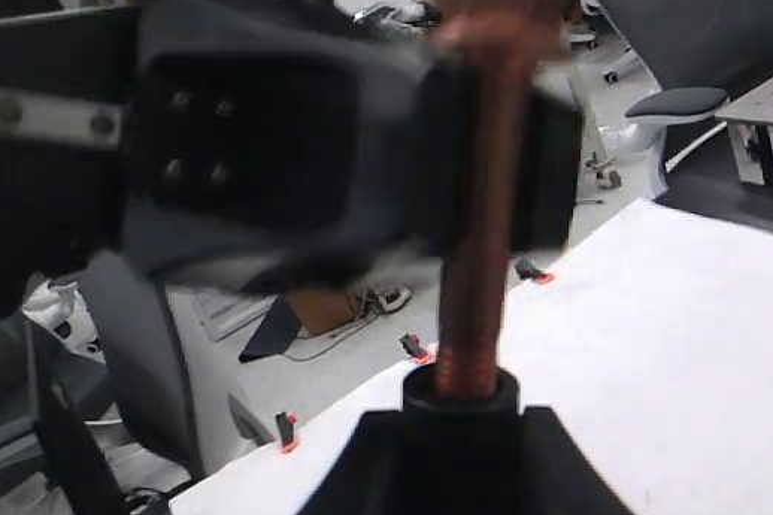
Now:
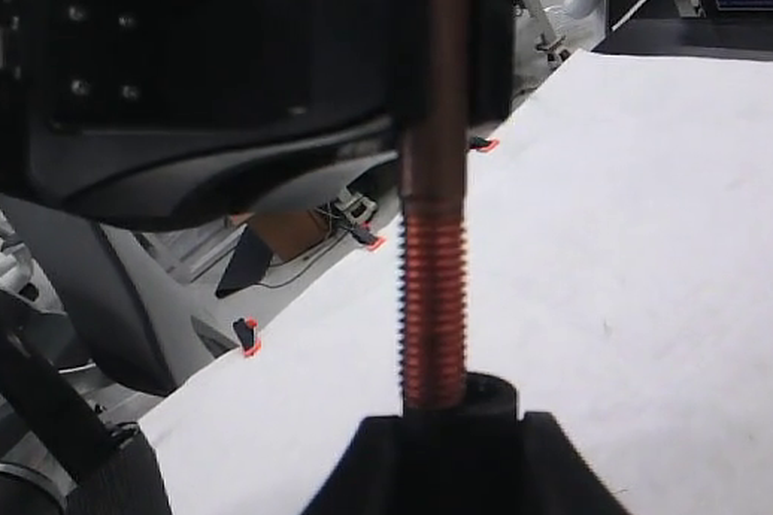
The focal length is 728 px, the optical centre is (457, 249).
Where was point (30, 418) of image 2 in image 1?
[61, 475]
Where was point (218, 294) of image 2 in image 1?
[241, 359]
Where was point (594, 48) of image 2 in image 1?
[654, 198]
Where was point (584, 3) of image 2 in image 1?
[642, 140]
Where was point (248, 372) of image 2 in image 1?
[284, 468]
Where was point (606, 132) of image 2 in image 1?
[661, 287]
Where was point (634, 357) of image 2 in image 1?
out of view
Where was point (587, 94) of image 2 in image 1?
[644, 245]
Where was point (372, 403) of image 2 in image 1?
out of view
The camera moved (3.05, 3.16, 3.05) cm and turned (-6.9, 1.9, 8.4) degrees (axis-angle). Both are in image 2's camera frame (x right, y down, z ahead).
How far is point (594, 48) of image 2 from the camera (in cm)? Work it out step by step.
In image 1: (654, 198)
Lens distortion: small
With the camera's turn undone = (654, 198) rotated by (6.9, -1.9, -8.4) degrees = (616, 83)
Parallax in y = 83 - 48 = 35 px
Pixels from centre = 83 - 249 = -166 px
Depth = (focal length * move down - pixels from centre * move ahead) / parallax = (728 * 3.16 - (-166) * 3.05) / 35 = (2300.48 - (-506.3)) / 35 = 2806.78 / 35 = 80.2 cm
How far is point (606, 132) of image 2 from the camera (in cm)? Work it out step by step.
In image 1: (661, 287)
Lens distortion: small
With the camera's turn undone = (661, 287) rotated by (6.9, -1.9, -8.4) degrees = (633, 171)
Parallax in y = 171 - 132 = 39 px
Pixels from centre = 171 - 249 = -78 px
Depth = (focal length * move down - pixels from centre * move ahead) / parallax = (728 * 3.16 - (-78) * 3.05) / 39 = (2300.48 - (-237.9)) / 39 = 2538.38 / 39 = 65.1 cm
